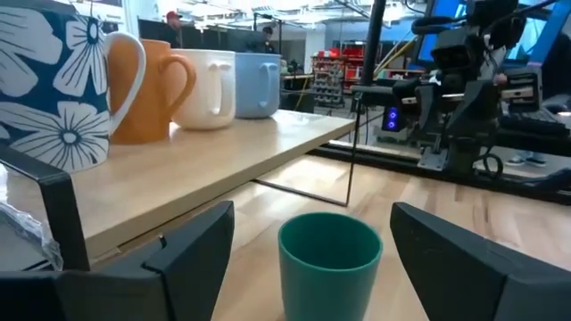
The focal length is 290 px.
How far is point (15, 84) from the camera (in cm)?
17.4
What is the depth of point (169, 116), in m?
0.30
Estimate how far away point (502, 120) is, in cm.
82.2
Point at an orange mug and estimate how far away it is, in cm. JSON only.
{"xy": [144, 127], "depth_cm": 28.1}
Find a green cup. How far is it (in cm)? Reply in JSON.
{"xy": [330, 244], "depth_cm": 26.0}
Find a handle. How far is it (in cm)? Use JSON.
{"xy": [116, 35], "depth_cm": 22.1}
